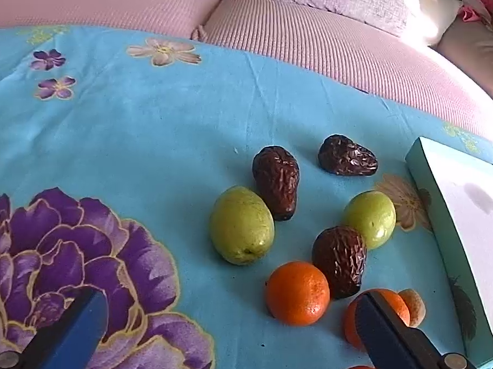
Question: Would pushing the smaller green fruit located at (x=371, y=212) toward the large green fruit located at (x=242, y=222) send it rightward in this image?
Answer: no

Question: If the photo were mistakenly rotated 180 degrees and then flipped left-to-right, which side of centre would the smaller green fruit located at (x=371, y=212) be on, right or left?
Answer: right

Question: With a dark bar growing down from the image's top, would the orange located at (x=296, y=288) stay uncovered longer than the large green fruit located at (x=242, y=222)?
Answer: yes

